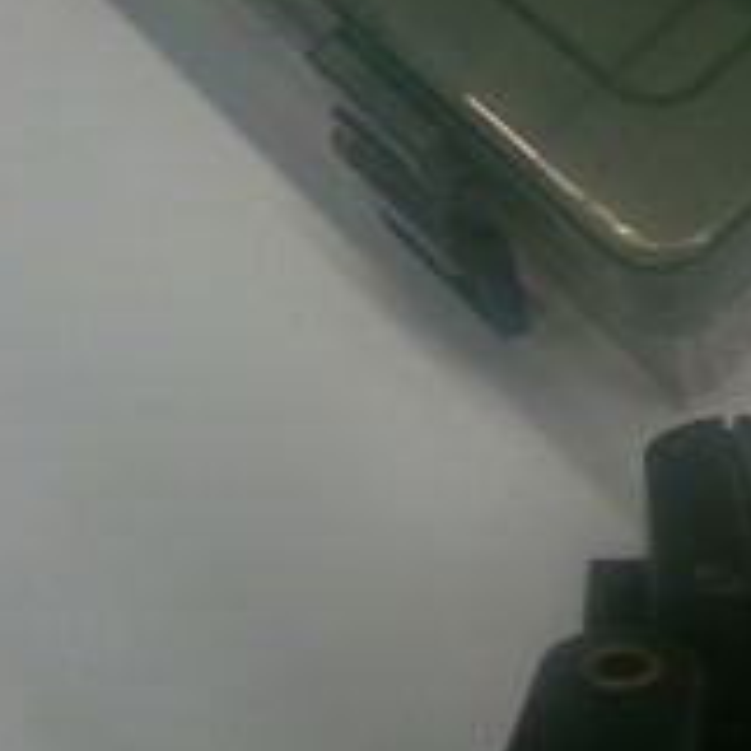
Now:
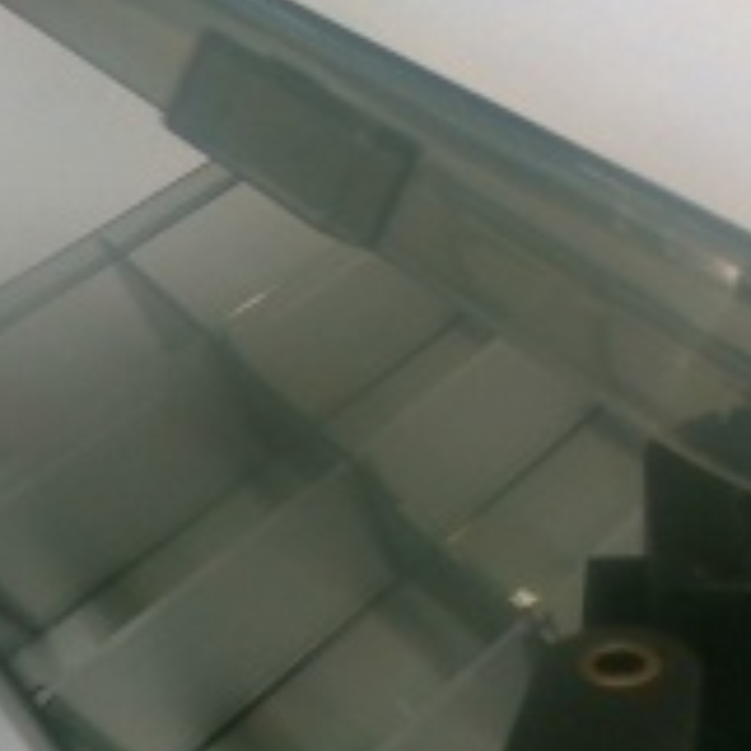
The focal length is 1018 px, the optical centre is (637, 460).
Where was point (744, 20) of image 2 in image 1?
out of view
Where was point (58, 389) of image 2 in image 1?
out of view
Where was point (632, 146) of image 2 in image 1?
out of view
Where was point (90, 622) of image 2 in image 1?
out of view
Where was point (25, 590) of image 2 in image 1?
out of view
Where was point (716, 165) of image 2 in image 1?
out of view
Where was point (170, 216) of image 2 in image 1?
out of view
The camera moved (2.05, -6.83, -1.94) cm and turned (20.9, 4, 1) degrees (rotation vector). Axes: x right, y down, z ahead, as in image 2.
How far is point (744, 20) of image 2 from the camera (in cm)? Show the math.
In image 1: out of view, so can't triangulate
Estimated depth ≈ 33.5 cm
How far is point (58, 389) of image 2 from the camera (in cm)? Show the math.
In image 1: out of view, so can't triangulate
Estimated depth ≈ 25.3 cm
